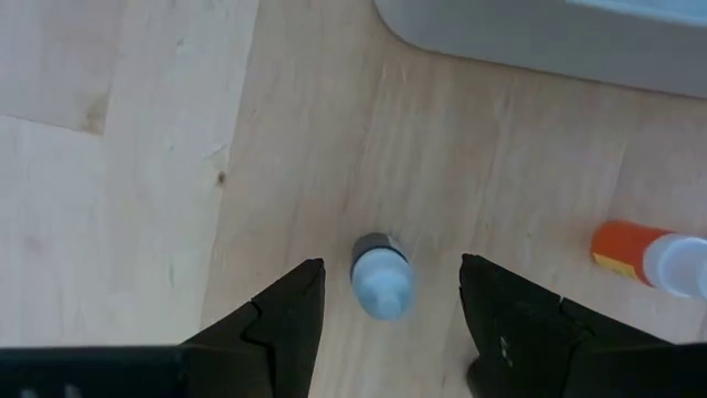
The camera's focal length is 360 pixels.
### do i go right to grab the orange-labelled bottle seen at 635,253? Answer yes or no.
Yes

